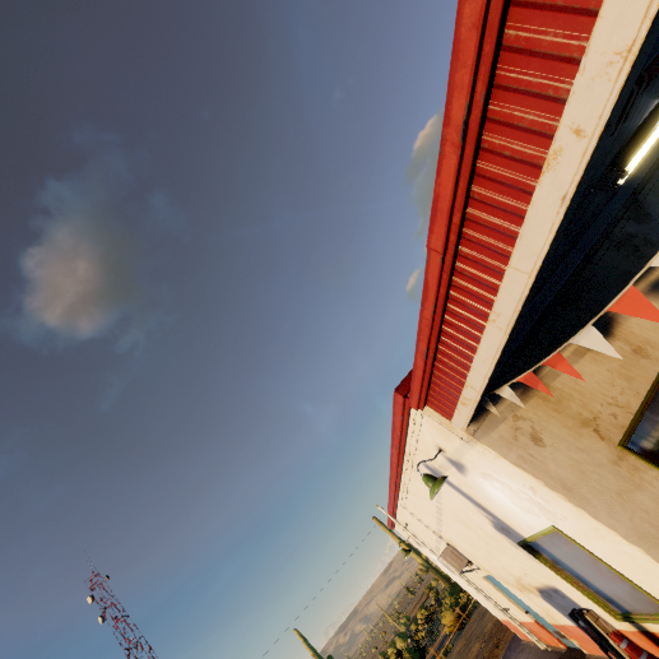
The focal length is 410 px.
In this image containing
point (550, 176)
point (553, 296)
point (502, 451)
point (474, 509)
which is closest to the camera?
point (550, 176)

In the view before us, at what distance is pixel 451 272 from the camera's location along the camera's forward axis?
339cm

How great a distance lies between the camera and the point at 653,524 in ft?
14.9

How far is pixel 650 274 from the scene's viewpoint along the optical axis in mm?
6414

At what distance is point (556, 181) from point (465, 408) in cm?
308

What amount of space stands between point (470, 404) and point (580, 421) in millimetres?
1695

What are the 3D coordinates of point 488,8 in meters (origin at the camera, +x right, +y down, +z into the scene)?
(0.74, -1.47, 1.95)

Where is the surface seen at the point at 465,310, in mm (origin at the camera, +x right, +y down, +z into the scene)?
(1228, -161, 3663)

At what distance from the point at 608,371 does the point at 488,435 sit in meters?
1.90

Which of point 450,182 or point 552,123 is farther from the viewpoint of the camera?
point 450,182

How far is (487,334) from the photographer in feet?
12.0

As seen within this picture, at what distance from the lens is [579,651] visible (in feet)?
29.3

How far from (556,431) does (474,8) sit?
15.8 ft

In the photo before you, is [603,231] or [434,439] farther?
[603,231]

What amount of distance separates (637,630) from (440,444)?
12.4 feet

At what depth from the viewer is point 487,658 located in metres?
14.5

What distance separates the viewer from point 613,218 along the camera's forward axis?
682 cm

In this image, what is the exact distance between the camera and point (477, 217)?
2.90 metres

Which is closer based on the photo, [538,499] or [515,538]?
[538,499]

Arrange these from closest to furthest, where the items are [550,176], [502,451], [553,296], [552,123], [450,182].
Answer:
[552,123]
[550,176]
[450,182]
[502,451]
[553,296]

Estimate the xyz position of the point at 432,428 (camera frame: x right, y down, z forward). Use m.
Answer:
(1.54, 1.46, 5.95)

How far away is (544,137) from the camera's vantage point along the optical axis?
7.38ft

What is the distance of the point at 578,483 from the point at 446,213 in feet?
12.8
